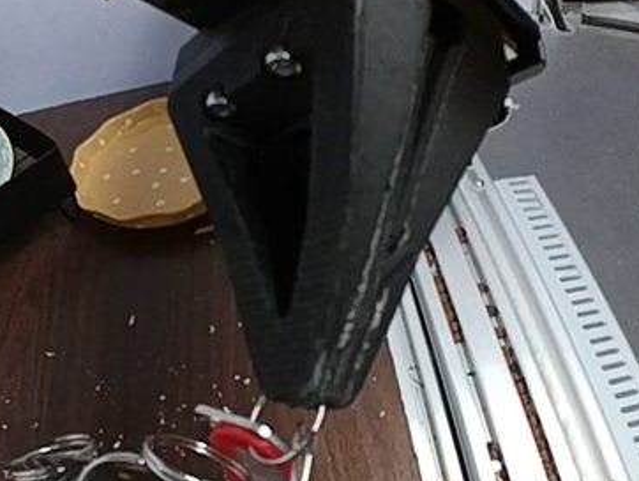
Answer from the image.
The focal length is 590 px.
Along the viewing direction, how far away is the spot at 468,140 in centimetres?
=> 11.3 centimeters
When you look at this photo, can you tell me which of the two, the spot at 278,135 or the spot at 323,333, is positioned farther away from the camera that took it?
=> The spot at 278,135
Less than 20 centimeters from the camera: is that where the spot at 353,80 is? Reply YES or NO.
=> YES
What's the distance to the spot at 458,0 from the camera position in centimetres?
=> 11.0 centimeters
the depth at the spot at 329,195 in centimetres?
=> 9.8 centimeters
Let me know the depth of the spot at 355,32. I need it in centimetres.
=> 9.4 centimeters
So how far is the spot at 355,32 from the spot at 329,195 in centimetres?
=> 2.7 centimeters
